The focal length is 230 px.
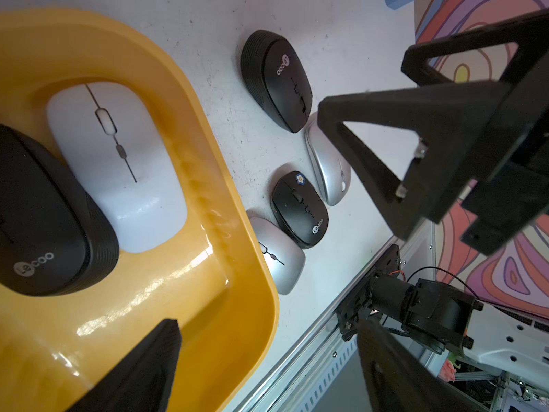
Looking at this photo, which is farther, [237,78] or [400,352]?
[237,78]

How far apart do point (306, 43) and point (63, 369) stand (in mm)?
354

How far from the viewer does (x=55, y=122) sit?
12.6 cm

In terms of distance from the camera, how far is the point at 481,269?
57.4cm

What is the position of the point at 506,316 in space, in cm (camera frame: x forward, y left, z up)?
(30.0, -28.9, -12.9)

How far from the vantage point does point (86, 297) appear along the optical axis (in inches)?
6.40

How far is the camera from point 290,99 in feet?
0.753

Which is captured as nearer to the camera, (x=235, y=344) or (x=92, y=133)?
(x=92, y=133)

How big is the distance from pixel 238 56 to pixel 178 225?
0.156m

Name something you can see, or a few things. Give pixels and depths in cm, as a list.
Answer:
- white mouse (118, 168): 14.3 cm
- black mouse (19, 209): 11.6 cm

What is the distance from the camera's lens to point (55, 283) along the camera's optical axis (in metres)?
0.131

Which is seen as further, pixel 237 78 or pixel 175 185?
pixel 237 78

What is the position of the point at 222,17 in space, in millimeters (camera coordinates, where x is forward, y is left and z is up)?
(199, 46, 156)

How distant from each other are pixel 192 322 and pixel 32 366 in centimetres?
10.8

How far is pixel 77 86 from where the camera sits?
0.435 feet

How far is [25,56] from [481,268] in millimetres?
803

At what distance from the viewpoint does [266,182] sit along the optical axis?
254 millimetres

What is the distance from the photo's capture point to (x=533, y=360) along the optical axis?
0.268m
